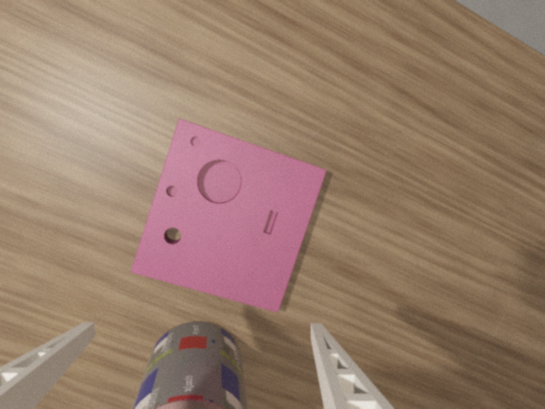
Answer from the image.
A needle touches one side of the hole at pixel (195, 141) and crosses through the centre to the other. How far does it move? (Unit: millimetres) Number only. 7
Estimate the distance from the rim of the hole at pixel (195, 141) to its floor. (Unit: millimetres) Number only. 4
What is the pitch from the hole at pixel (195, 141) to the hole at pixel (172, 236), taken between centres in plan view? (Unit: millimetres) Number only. 71
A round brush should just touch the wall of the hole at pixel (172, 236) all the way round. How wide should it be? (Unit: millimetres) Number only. 13
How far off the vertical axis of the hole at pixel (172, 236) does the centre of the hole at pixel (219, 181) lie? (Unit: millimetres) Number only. 53
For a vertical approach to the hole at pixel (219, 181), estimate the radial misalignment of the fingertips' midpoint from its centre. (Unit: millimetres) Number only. 53
